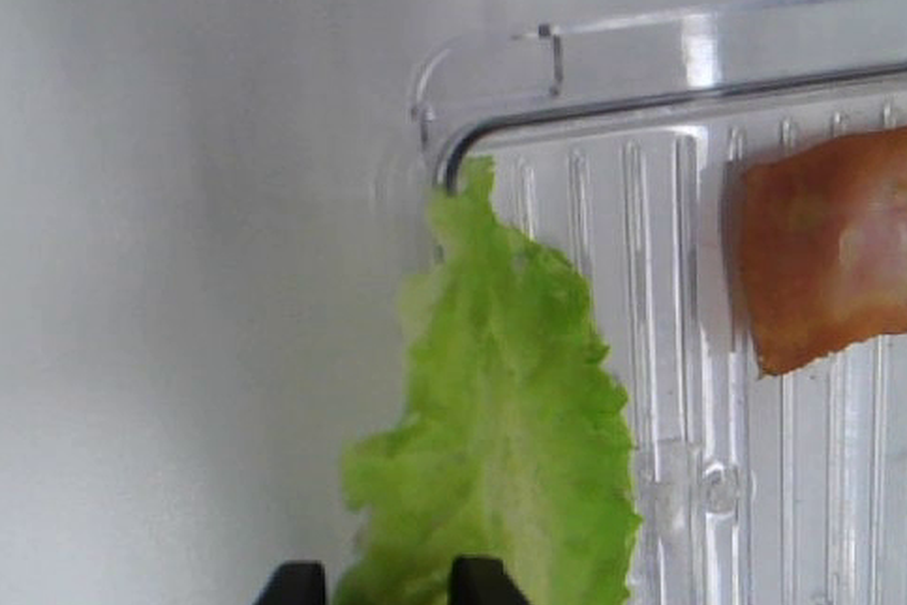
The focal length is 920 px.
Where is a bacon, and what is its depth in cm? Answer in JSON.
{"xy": [864, 228], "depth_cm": 18.7}
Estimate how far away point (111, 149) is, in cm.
16.6
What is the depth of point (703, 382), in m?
0.198
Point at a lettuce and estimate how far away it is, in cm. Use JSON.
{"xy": [476, 425], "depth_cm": 12.1}
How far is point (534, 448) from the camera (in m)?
0.171
